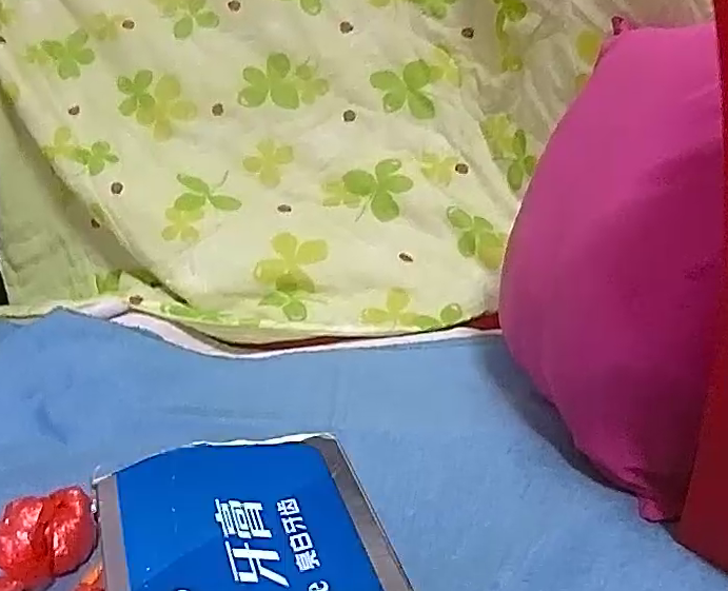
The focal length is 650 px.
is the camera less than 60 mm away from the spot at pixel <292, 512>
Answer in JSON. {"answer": false}
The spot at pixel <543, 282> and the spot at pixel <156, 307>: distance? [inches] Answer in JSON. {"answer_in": 19.1}
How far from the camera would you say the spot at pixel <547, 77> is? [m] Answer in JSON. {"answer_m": 0.760}
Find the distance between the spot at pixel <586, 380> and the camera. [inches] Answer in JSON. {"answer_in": 16.7}
